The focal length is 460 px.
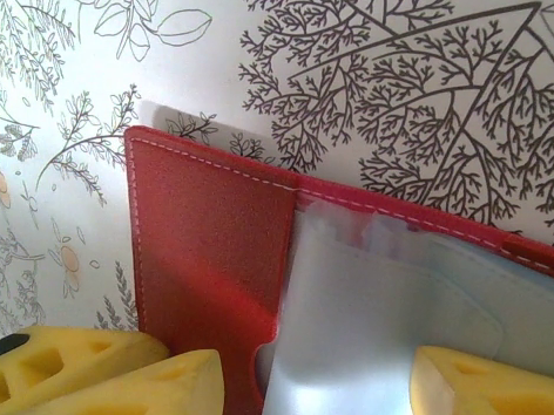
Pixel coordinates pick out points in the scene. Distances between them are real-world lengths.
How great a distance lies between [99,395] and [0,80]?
0.533ft

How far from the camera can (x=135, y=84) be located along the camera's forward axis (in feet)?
0.439

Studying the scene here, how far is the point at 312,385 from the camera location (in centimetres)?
11.0

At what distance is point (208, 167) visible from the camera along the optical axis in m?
0.115

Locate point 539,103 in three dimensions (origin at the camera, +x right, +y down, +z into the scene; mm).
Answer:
(42, -16, 69)

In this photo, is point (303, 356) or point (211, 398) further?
point (303, 356)

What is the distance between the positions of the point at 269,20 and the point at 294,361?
7.9 centimetres

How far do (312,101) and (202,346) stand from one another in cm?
8.1

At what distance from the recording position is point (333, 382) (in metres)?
0.107

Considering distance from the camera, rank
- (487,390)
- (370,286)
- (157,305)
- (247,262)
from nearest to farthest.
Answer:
(487,390) < (370,286) < (247,262) < (157,305)

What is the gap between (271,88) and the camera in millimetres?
103

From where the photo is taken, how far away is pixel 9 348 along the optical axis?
0.133 metres

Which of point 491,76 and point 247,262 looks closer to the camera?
point 491,76

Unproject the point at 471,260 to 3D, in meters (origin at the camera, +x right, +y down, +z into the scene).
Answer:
(0.035, 0.010, 0.080)

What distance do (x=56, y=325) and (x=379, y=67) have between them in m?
0.196

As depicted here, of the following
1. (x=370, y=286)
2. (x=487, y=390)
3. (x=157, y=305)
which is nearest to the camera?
(x=487, y=390)

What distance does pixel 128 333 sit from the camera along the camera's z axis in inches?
5.45

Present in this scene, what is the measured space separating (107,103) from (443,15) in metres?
0.107

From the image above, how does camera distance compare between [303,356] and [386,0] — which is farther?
[303,356]

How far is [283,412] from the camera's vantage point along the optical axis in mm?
119

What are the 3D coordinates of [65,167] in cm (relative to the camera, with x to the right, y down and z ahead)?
(-7.7, -1.5, 17.4)

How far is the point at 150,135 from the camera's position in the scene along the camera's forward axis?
125mm

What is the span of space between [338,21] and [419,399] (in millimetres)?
76
